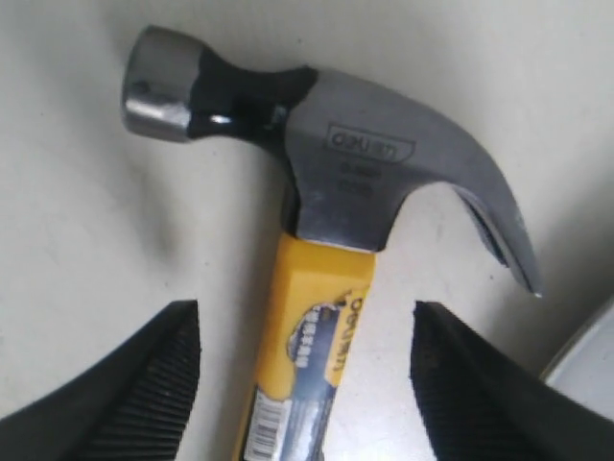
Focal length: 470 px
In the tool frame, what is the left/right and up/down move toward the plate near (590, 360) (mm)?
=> right by 91 mm / down by 29 mm
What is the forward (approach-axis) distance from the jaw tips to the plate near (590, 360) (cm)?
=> 2.8 cm
